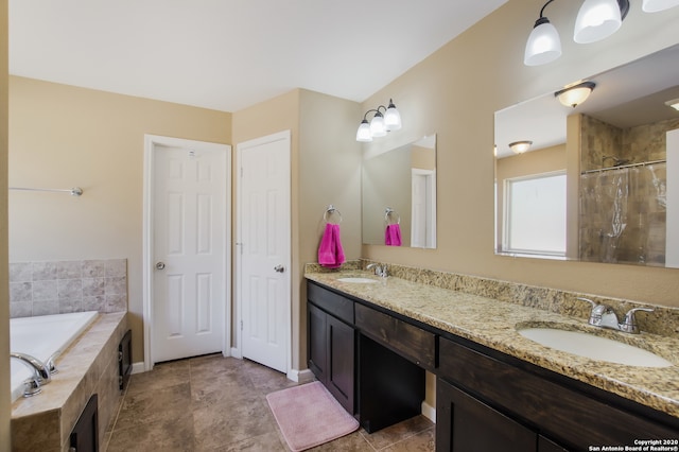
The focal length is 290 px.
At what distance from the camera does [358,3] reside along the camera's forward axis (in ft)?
5.04

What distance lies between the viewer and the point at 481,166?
1651 mm

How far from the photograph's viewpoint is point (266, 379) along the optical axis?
246 cm

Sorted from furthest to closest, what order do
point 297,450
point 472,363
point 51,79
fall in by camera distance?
point 51,79, point 297,450, point 472,363

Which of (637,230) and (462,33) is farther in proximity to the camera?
(462,33)

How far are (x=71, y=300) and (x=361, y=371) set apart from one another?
239cm

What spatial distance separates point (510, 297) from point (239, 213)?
236cm

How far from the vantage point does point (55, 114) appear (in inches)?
92.0

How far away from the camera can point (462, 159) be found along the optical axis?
1766 mm

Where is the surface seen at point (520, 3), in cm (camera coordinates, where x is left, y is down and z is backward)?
(-90, -111, -145)

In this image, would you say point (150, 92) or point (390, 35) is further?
point (150, 92)

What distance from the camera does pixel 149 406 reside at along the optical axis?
6.74 ft

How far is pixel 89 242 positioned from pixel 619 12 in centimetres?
348

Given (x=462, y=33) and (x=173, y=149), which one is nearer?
(x=462, y=33)

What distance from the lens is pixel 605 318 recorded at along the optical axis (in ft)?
3.59

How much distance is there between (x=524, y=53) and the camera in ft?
4.61

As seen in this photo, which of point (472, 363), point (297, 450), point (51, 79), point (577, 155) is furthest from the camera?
point (51, 79)

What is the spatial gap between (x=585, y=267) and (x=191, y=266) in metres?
2.95

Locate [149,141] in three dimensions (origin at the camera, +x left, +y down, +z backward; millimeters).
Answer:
(1705, -755, -2613)

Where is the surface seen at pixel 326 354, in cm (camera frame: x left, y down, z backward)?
(10, 94, -213)

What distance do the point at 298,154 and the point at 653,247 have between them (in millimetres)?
2134

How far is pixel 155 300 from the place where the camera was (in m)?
2.67

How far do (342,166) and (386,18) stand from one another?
3.92 feet
